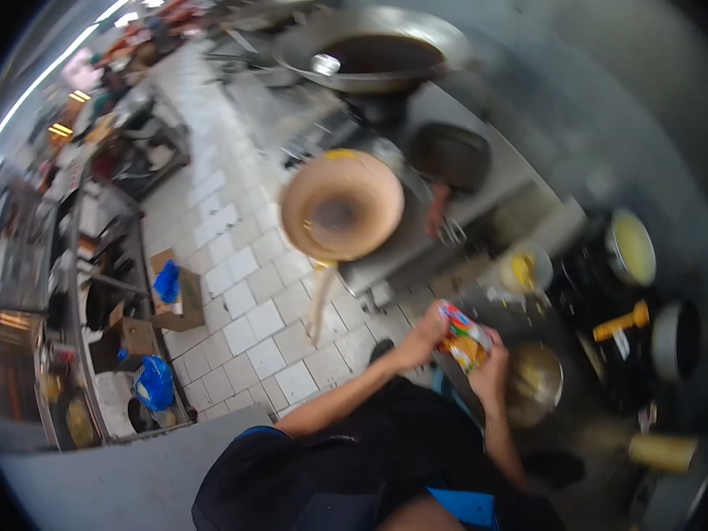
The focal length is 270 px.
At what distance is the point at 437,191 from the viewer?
669mm

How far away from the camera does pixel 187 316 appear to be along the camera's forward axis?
4.313 feet

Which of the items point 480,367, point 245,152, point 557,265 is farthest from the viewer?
point 245,152

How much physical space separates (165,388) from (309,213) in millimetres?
1287

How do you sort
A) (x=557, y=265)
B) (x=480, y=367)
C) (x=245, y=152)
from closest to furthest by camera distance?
(x=480, y=367), (x=557, y=265), (x=245, y=152)

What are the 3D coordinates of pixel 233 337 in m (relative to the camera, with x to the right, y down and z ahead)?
(-0.692, 0.402, 1.413)

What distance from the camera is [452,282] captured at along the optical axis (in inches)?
41.70

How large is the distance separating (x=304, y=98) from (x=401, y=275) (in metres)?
0.934

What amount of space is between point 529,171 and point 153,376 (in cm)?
202.4

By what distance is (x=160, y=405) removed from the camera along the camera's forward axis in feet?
3.546

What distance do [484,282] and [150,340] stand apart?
175.5 cm

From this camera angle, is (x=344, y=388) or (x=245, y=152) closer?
(x=344, y=388)

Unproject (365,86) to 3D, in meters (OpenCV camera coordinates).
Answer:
(0.020, -0.419, 0.538)

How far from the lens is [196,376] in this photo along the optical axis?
1.345 meters

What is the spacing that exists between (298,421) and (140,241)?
6.679 ft

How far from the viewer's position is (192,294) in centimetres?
134.1

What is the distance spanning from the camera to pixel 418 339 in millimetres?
411

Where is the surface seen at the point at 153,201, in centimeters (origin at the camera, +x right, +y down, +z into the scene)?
(-153.2, -50.0, 162.4)

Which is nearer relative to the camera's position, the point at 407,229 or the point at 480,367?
the point at 480,367

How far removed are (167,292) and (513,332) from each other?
1.556 metres

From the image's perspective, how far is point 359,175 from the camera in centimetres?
69.5

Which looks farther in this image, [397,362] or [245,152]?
[245,152]

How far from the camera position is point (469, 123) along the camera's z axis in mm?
791
